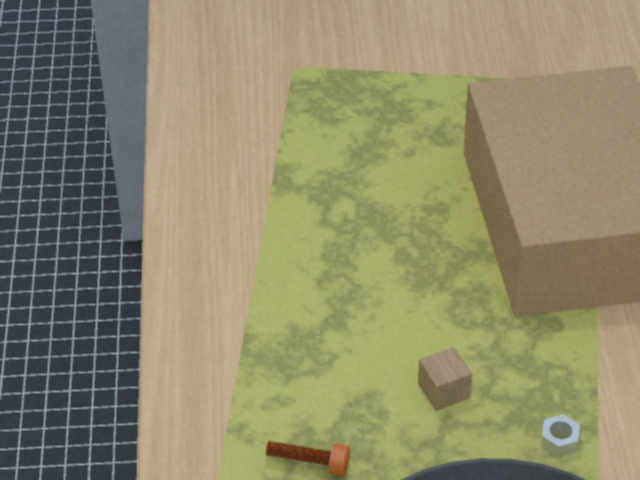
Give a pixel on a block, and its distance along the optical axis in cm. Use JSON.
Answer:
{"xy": [444, 378], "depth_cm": 123.2}

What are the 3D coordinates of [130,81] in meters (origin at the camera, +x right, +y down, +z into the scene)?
(-0.265, -0.221, 2.351)

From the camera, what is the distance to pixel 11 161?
106.68 inches

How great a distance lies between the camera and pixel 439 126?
147.0cm

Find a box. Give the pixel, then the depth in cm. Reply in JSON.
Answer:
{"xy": [559, 185], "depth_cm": 130.0}

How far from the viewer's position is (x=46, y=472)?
227.3 cm

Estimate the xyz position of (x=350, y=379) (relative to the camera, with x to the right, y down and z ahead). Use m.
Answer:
(0.023, 0.105, 1.270)

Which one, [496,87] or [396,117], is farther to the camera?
[396,117]

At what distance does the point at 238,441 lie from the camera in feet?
4.037

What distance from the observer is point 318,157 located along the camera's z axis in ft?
4.738

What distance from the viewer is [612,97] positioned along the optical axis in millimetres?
1372

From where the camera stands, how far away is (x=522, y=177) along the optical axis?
4.288 ft

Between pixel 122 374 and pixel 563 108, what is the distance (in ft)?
3.849

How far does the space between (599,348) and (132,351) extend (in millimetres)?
1234

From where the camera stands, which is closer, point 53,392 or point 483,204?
point 483,204

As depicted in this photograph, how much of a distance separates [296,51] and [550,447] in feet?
1.641

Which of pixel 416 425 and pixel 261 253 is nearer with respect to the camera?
pixel 416 425

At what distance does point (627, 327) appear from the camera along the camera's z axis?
130.4 centimetres

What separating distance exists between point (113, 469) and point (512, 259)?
1111mm
